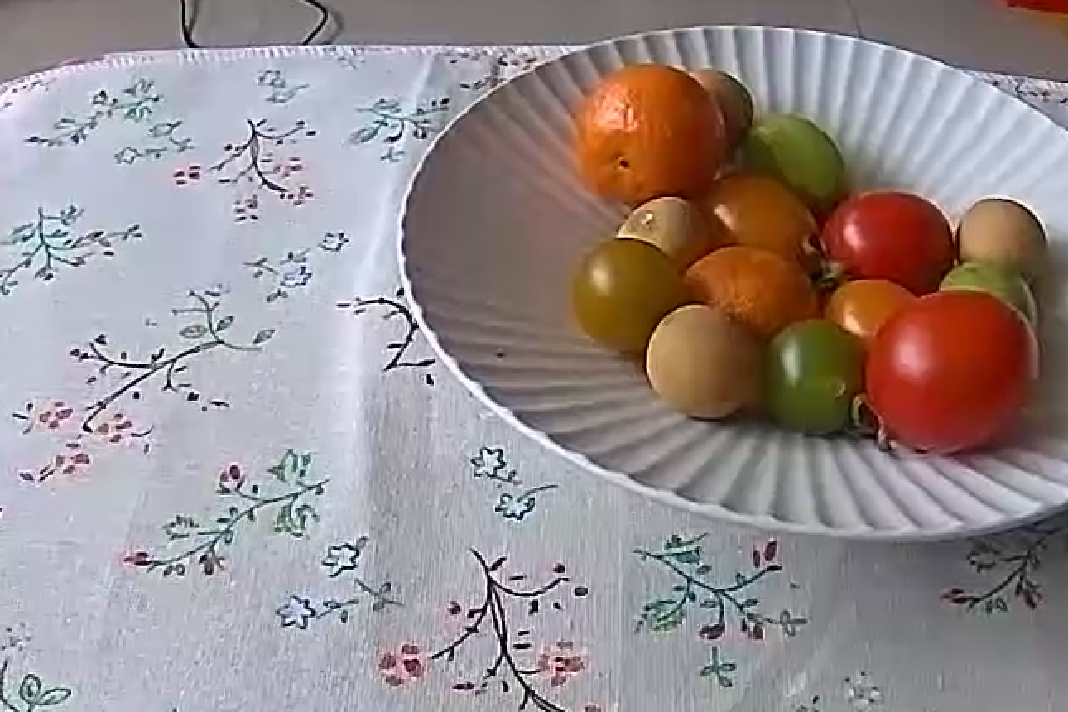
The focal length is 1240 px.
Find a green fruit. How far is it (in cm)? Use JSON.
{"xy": [817, 360], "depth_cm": 27.5}
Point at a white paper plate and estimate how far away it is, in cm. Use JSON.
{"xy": [494, 226], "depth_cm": 32.6}
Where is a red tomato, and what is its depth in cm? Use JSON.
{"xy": [954, 360], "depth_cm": 25.0}
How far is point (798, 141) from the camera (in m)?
0.33
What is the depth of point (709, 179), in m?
0.32
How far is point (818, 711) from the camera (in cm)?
26.2
